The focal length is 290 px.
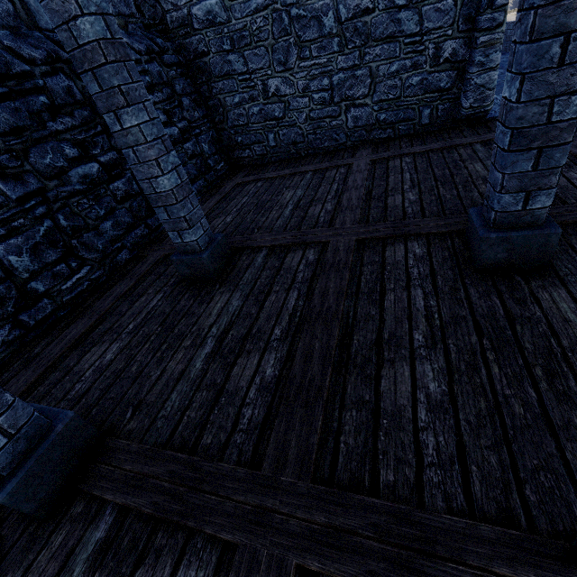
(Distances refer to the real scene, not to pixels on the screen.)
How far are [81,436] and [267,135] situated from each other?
7.18 metres

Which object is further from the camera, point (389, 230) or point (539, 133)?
point (389, 230)

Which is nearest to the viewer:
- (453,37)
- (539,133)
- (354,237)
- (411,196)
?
(539,133)

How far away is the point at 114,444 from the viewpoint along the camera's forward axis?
6.93 ft

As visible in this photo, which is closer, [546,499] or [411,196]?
[546,499]

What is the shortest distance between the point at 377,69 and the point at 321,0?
159 centimetres

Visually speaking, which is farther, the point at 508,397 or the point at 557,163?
the point at 557,163

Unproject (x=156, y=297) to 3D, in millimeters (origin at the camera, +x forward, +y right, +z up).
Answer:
(3668, -1679, -109)

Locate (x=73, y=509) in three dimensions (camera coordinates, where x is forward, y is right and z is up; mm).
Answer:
(1854, -1382, -1423)

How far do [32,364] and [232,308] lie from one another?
2271 millimetres

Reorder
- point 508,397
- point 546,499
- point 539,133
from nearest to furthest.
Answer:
point 546,499 → point 508,397 → point 539,133

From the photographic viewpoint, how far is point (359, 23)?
18.0 ft

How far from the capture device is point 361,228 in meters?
3.67

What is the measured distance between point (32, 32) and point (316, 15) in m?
4.69

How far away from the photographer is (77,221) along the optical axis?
4008 millimetres

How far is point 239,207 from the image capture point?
5.47 meters

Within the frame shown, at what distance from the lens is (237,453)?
1874 millimetres

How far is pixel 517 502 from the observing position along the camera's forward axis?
137 centimetres

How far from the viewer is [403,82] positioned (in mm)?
5863

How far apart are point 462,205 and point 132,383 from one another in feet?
13.7

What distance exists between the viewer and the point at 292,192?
541cm

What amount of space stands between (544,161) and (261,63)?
20.7ft

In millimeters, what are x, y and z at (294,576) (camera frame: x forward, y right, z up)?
(1350, 27, -1348)
